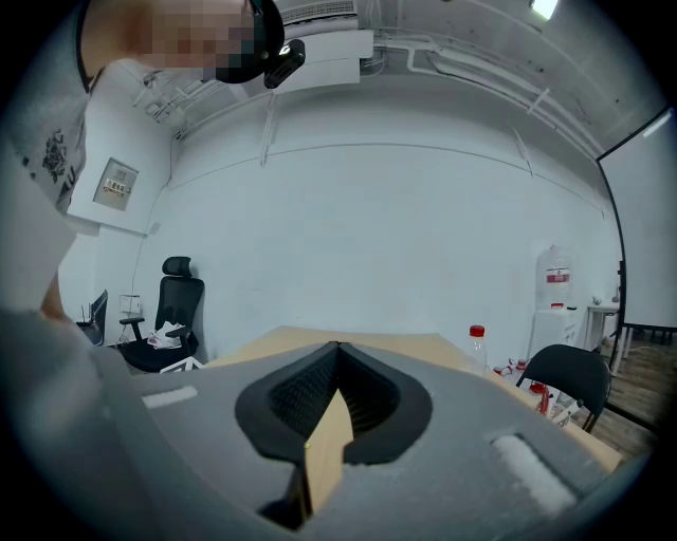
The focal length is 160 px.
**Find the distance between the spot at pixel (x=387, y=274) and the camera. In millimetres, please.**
932 millimetres

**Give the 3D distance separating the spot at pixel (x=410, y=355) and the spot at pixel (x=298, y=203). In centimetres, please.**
109.6 centimetres

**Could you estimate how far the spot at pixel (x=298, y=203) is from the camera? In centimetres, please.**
104.9 centimetres

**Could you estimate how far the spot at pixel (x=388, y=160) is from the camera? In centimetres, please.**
99.5 centimetres

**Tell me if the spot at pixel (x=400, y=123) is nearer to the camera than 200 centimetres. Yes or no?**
Yes

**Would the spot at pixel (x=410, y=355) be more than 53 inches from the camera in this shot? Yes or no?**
No

